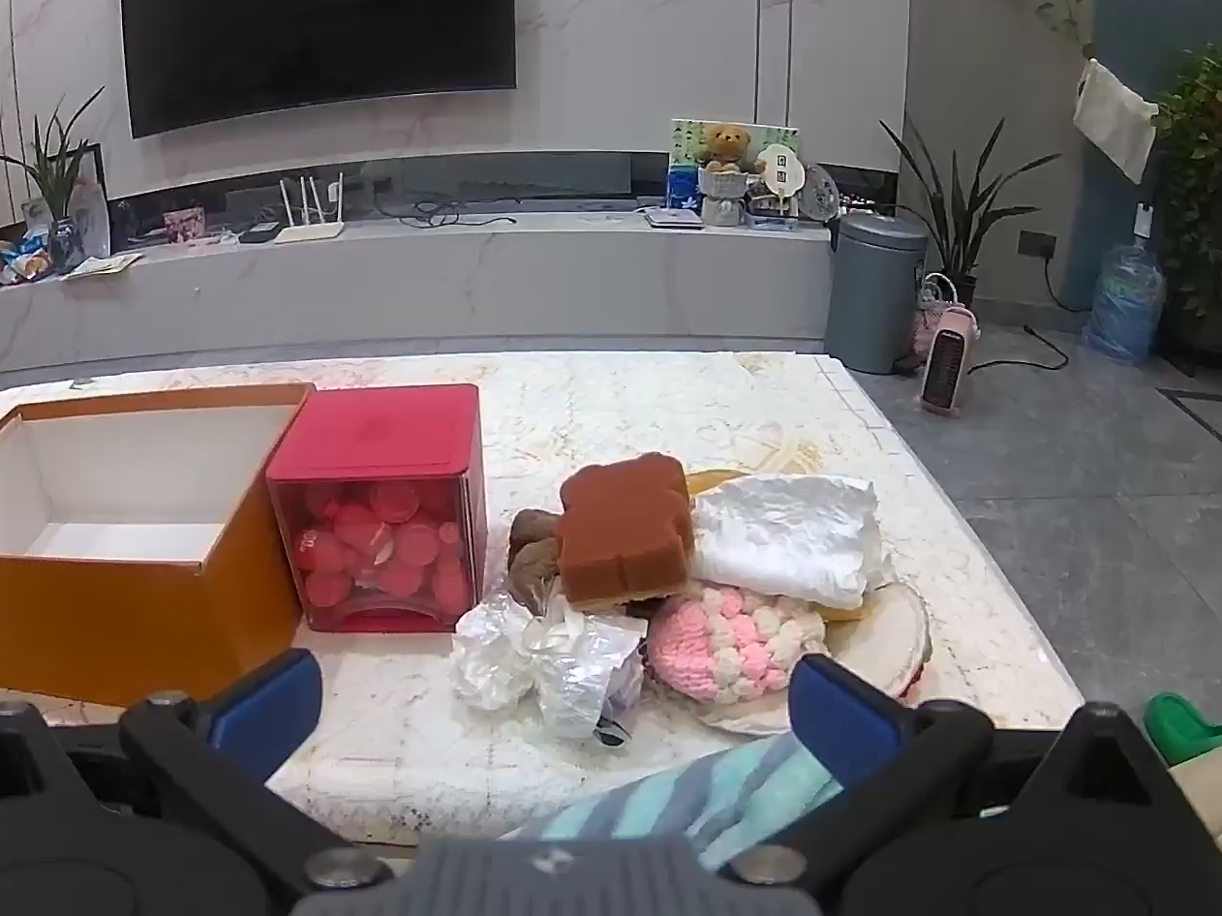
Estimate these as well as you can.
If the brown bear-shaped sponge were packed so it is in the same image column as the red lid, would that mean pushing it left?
yes
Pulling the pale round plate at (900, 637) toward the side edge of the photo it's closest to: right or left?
right
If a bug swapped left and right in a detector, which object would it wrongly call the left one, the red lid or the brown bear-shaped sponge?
the brown bear-shaped sponge
